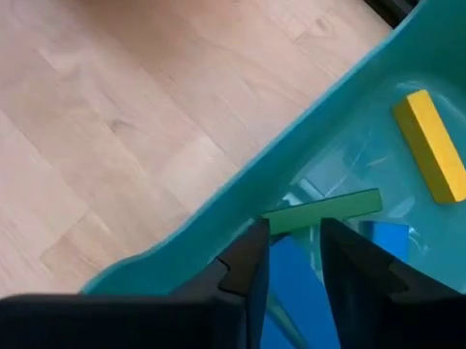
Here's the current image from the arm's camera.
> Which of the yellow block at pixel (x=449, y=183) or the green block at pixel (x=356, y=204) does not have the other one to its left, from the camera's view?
The green block.
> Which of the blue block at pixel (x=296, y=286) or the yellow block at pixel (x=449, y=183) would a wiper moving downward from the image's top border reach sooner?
The yellow block.
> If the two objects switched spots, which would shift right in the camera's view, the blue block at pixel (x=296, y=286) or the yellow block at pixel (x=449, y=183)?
The blue block.
